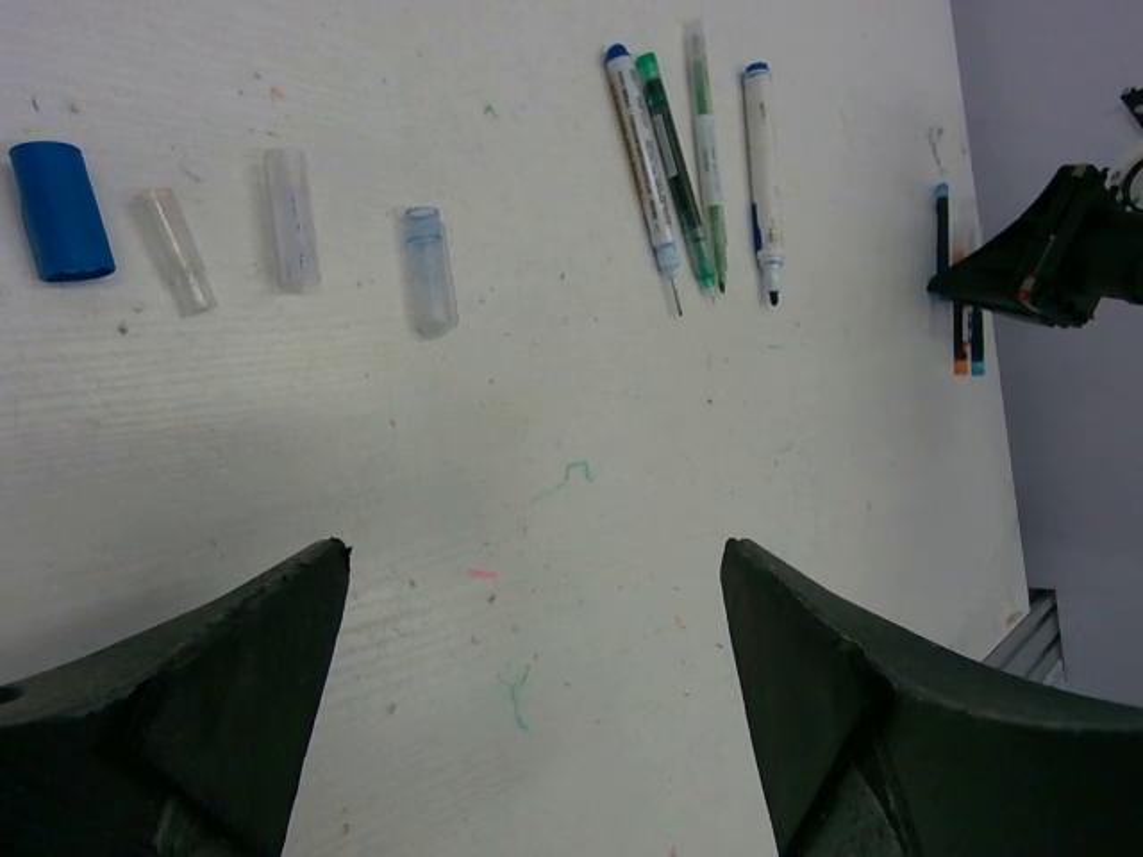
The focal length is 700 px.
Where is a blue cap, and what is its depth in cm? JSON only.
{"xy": [68, 245], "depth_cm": 16.7}
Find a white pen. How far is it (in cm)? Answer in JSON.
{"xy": [756, 79], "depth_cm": 39.0}
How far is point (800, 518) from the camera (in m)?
0.40
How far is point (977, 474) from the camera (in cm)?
60.5
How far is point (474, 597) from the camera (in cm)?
24.9
